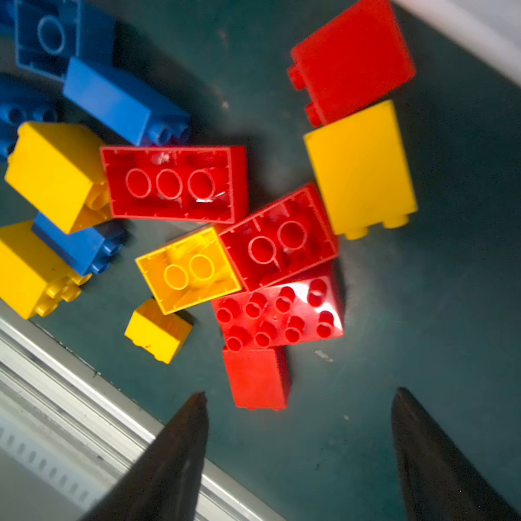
(1) Imagine wiping the image blank with a sideways stroke beginning at the right border. Does the yellow lego at (356, 149) vanish ahead of the centre point?
Solution: yes
(2) Starting at the middle of the photo, does the path to the red lego at (353, 62) head towards or away from the right border?
Solution: towards
